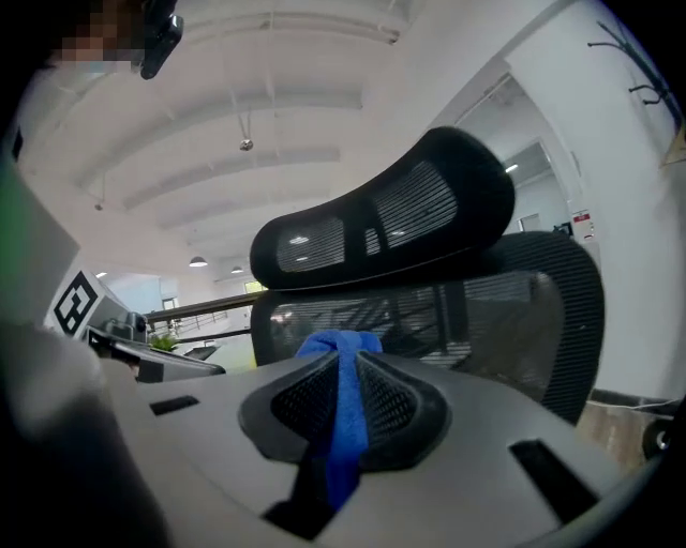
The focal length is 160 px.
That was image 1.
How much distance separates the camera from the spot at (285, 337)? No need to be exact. 27 centimeters
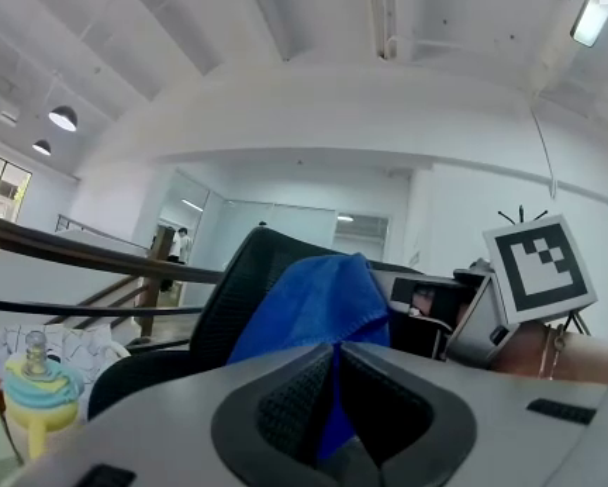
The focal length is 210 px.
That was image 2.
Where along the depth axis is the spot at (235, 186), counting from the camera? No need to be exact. 425 centimeters
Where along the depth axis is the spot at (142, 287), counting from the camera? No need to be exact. 204 centimeters
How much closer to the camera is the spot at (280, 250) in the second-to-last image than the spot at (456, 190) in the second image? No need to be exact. 101 centimeters
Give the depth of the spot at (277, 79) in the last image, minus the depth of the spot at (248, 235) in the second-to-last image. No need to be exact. -314 centimeters
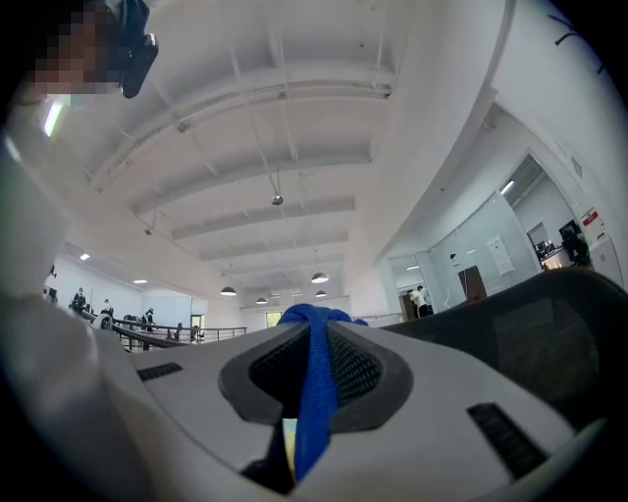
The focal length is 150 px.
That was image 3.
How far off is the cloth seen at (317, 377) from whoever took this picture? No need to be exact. 9 centimeters
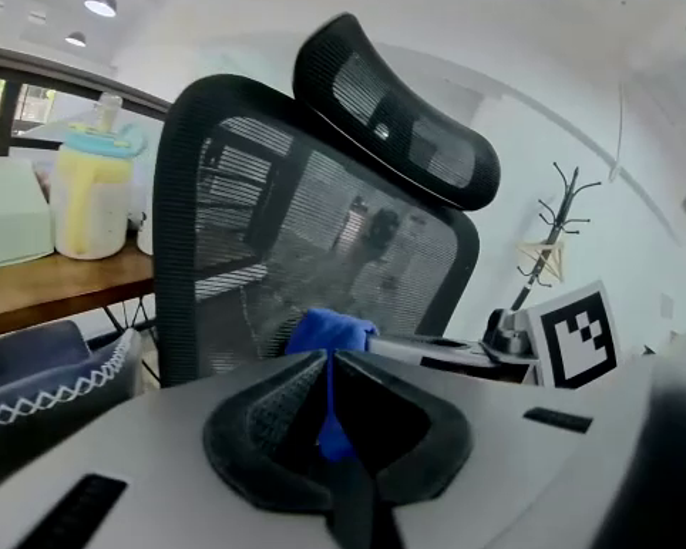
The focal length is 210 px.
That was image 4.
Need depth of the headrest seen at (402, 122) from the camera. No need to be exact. 25 centimeters
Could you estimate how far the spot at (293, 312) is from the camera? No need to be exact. 27 centimeters
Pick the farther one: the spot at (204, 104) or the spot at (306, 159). the spot at (306, 159)
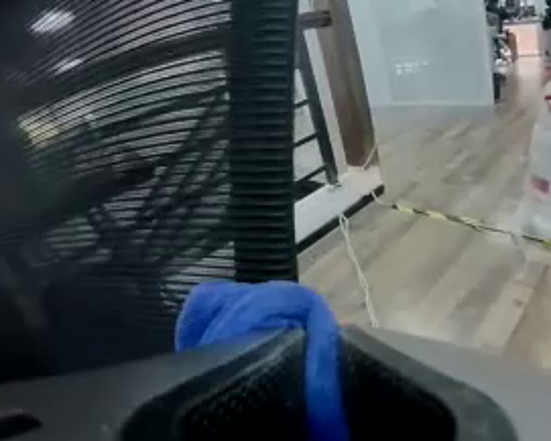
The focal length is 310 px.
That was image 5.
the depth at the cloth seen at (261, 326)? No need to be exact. 11 centimeters
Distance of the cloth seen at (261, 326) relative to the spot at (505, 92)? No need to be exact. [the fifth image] 393 centimeters
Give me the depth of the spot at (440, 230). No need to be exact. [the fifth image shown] 125 centimeters
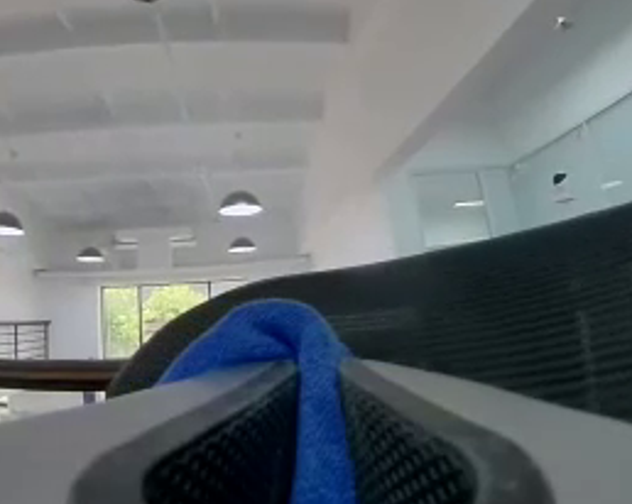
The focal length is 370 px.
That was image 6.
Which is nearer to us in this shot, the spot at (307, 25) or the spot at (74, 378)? the spot at (74, 378)
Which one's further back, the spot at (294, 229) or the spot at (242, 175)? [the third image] the spot at (294, 229)
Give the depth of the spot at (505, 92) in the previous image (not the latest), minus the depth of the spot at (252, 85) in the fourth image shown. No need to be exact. 254 centimeters
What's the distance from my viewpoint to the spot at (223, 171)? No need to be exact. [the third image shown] 228 centimeters
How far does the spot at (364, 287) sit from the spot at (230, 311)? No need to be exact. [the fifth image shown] 111 centimeters
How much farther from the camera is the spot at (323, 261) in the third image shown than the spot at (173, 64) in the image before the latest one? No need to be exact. 552 centimeters
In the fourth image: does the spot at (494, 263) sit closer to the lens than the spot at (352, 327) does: no
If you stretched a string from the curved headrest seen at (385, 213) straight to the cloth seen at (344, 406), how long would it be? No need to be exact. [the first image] 19 centimeters
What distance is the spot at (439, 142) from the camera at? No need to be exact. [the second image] 134 centimeters
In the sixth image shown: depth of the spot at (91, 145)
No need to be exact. 443 centimeters
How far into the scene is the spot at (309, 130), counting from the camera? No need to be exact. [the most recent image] 489 centimeters
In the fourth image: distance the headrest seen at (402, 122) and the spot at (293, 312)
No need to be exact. 30 centimeters
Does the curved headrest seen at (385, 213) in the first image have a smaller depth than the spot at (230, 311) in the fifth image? no
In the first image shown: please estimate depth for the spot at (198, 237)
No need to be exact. 436 centimeters
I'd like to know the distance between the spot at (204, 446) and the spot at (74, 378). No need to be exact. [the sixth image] 100 centimeters
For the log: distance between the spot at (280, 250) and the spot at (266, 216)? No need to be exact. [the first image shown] 537 centimeters
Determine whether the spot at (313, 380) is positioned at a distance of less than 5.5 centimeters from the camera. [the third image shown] no
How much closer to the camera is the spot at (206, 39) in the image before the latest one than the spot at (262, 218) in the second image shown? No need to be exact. 393 centimeters
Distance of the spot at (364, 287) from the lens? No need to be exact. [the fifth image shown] 114 centimeters
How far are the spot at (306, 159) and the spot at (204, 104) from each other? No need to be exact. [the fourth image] 12 centimeters
